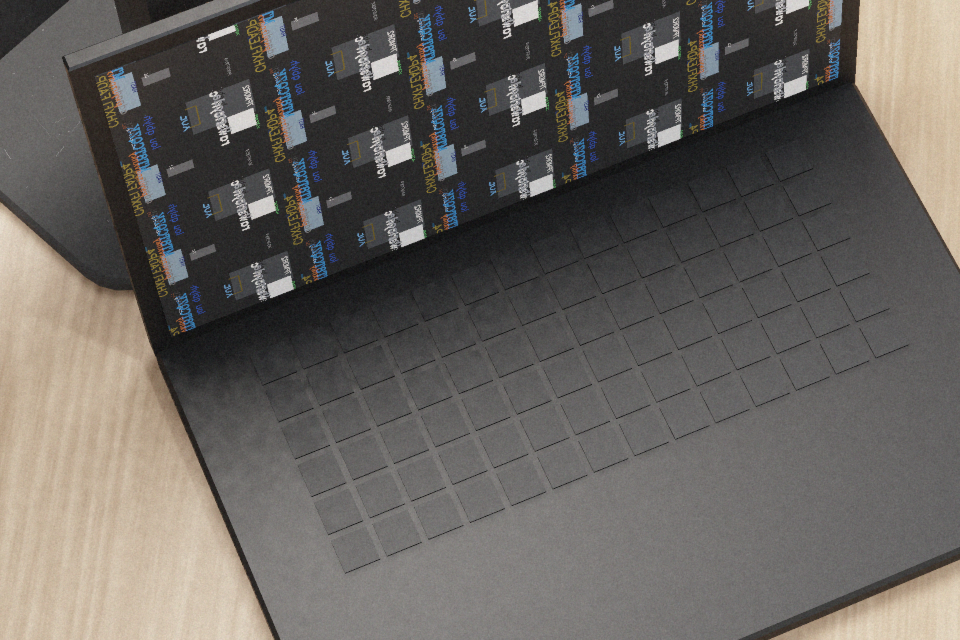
Find the distance between the point at [329, 5] and the laptop at [537, 310].
[1] 0.06 metres
[2] 0.11 metres
[3] 0.21 metres
Answer: [3] 0.21 metres
From the camera, how far is the point at [259, 17]?
[1] 3.84 metres
[2] 1.17 metres
[3] 2.12 metres
[4] 0.65 metres
Answer: [2] 1.17 metres
The laptop at [537, 310] is how far from the camera?
[1] 0.74 metres
[2] 1.33 metres
[3] 0.41 metres
Answer: [2] 1.33 metres
Less than 0.6 metres between the lens and the point at [819, 334]?
[1] No
[2] Yes
Answer: [1] No
I need the actual distance from the point at [819, 334] to the point at [780, 17], not the on-screen one.
[1] 0.03 metres
[2] 0.14 metres
[3] 0.02 metres
[4] 0.07 metres
Answer: [2] 0.14 metres
